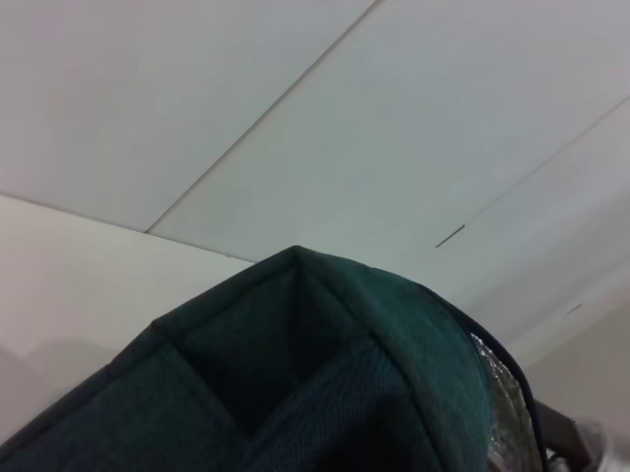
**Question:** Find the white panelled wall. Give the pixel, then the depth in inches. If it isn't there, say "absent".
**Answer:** [394, 147], 20.6 inches

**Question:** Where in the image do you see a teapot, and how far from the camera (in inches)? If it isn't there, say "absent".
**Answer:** absent

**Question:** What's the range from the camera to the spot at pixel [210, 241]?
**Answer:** ~20.5 inches.

